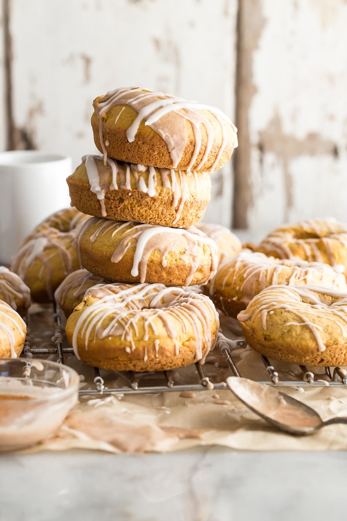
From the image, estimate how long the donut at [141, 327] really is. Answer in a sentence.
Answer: I'd say 79 mm.
